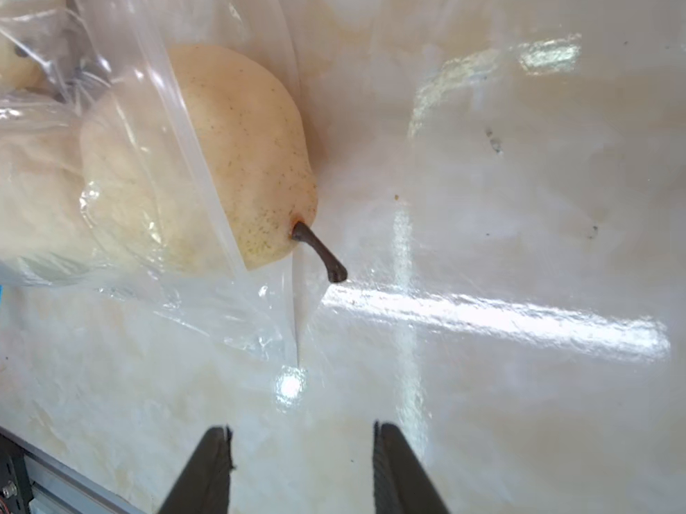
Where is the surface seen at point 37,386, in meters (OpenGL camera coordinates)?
(-0.240, -0.093, -0.357)

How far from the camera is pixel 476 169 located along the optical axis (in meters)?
0.150

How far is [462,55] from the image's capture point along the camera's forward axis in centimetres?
14.0

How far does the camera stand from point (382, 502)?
9.5 cm

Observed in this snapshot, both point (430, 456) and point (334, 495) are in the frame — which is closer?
point (430, 456)

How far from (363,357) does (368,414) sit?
0.024 metres

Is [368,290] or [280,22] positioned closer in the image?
[280,22]

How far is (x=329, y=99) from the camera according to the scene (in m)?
0.164

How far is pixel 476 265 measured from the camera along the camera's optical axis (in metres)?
0.161

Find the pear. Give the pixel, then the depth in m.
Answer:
(240, 149), 0.123 m

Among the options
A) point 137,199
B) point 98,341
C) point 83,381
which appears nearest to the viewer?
point 137,199

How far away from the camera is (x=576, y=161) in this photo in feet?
0.451

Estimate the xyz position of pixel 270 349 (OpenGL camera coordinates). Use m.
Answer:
(-0.034, -0.038, -0.219)

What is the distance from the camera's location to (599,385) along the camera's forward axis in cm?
15.7

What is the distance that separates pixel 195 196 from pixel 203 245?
13 millimetres

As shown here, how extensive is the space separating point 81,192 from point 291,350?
0.370ft

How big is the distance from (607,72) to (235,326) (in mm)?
175

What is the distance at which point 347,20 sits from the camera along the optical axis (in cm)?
15.2
